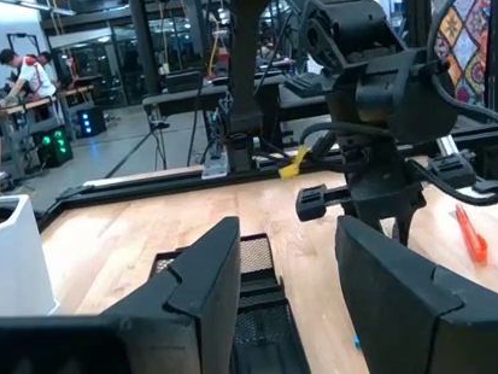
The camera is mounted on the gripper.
- Looking at the image, is the orange pen at pixel (476, 245) situated on the gripper's left or right?
- right
- How far must the end effector move forward until its tips are level with the orange pen at pixel (476, 245)?
- 27.3cm
